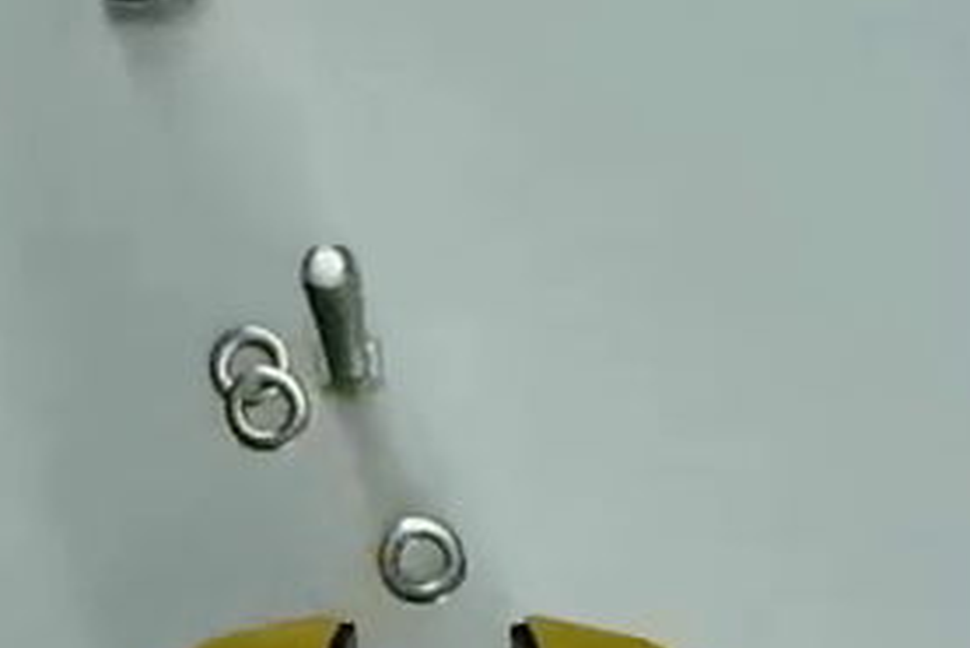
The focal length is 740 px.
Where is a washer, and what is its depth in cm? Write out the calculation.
Position in the image: (418, 558)
Opposite edges: (381, 579), (459, 540)
Span in the image = √((459 − 381)² + (579 − 540)²) = 87 px
Physical span ≈ 2.0 cm
Depth = focal length × physical span / span in the image = 740 × 2.0 / 87 = 17.0 cm
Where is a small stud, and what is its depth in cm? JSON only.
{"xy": [341, 309], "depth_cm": 12.2}
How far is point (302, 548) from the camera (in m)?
0.160
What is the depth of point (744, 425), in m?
0.169
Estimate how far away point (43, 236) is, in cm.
18.6
